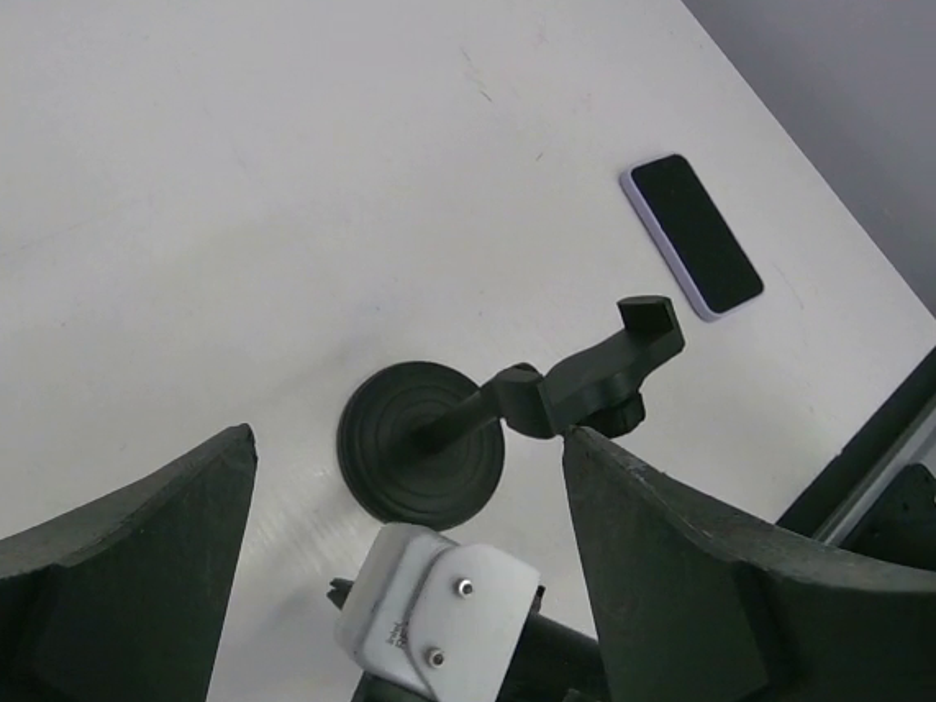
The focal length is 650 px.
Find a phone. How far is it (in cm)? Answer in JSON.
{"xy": [708, 261], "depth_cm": 54.0}
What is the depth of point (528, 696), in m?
0.227
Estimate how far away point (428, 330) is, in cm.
45.5
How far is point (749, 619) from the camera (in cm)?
6.7
